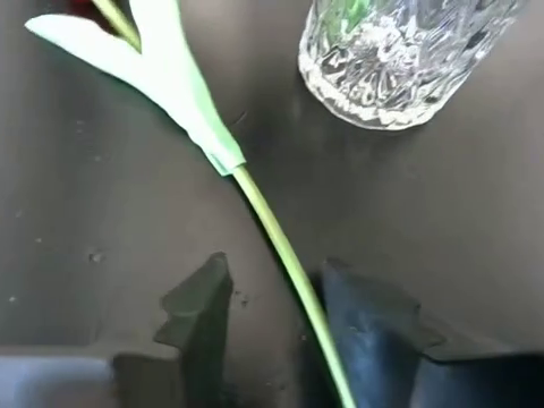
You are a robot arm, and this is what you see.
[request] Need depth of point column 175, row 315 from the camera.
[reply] approx. 6.7 cm
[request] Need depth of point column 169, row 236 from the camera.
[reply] approx. 10.3 cm
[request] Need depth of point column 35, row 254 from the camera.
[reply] approx. 9.4 cm
